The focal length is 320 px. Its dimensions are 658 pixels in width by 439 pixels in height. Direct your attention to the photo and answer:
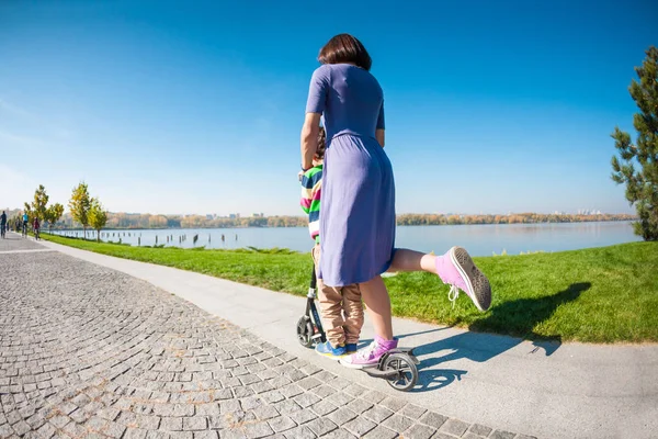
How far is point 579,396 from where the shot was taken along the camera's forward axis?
6.31 ft

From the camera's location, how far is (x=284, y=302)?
465 centimetres

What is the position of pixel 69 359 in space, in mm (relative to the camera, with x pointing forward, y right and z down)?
(2678, -2177, 1174)

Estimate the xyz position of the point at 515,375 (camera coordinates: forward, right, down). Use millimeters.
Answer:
(2213, 1297, 1084)

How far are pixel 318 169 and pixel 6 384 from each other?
264 cm

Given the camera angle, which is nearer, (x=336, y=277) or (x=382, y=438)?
(x=382, y=438)

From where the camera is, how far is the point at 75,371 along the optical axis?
2.44 m

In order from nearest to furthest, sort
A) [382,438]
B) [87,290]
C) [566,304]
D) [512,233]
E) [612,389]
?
[382,438], [612,389], [566,304], [87,290], [512,233]

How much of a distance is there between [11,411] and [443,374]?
275 cm

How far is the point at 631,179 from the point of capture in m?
9.57

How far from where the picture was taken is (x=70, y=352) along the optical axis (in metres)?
2.83

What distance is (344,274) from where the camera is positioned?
2.06 m

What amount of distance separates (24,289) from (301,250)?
25031 mm

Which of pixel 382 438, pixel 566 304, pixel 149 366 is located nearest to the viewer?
pixel 382 438

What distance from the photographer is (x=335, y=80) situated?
2.13 m

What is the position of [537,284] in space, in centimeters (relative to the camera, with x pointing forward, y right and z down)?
(450, 294, 92)

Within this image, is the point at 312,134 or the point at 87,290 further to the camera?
the point at 87,290

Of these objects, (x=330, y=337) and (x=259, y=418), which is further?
(x=330, y=337)

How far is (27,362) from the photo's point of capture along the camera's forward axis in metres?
2.61

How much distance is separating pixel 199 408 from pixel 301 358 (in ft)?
3.02

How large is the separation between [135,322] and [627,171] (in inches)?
508

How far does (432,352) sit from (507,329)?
0.90 metres

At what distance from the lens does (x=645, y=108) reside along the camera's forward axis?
913 cm
